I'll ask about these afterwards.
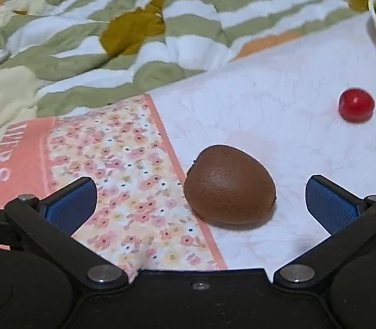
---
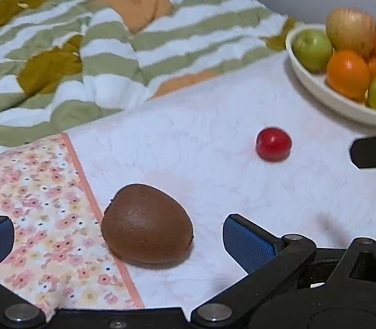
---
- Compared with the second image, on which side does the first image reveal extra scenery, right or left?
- Left.
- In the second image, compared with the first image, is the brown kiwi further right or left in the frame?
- Left.
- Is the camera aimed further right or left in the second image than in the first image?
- Right.
